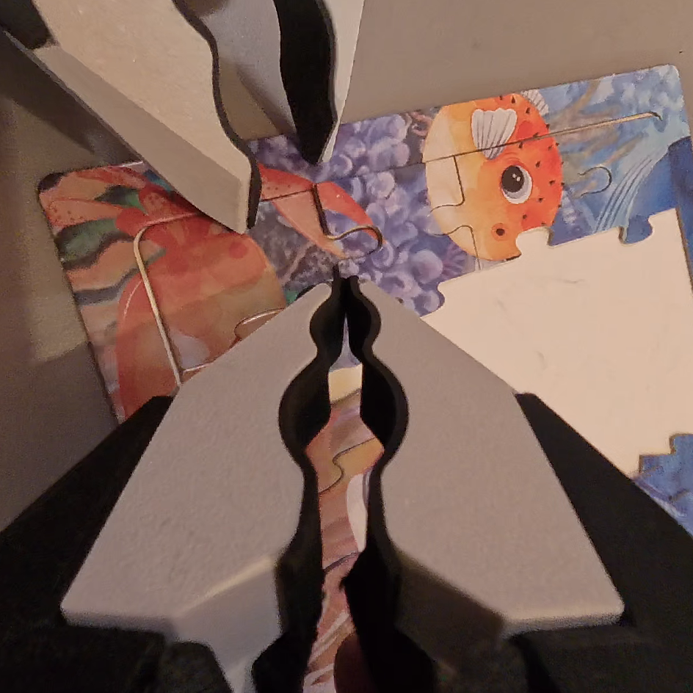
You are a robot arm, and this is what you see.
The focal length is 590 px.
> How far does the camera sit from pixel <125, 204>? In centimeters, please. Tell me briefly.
The distance between the lens and pixel <125, 204> is 13.5 cm.
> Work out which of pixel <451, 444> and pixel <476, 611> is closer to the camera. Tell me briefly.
Comparing pixel <451, 444> and pixel <476, 611>, the smaller distance from the camera belongs to pixel <476, 611>.
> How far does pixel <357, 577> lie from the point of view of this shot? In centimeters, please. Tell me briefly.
Looking through the camera, pixel <357, 577> is about 16.1 cm away.
